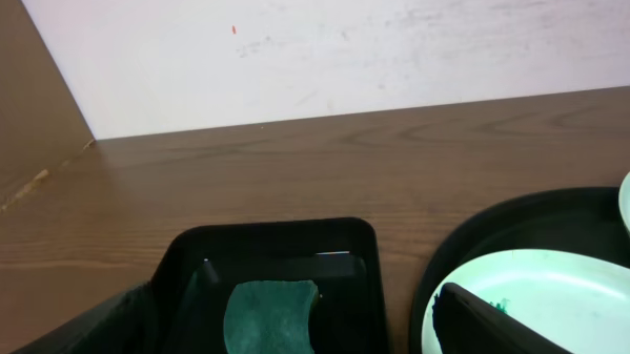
[request] sideways move needed to align with the green sponge near (x=266, y=336) in centimeters? Use a full sentence.
[reply] To line the gripper up with the green sponge near (x=266, y=336), it needs to move 2.0 centimetres to the left.
[request] Forward distance along the tool axis, fingertips to the green sponge near (x=266, y=336) in centimeters? Use a full sentence.
[reply] In the pointing direction, the distance still to close between the jaws and the green sponge near (x=266, y=336) is 9.3 centimetres.
[request] gripper cam: up or down to line up with the green sponge near (x=266, y=336)? Use a full sentence.
[reply] For pointing at the green sponge near (x=266, y=336), the required shift in the wrist image is down.
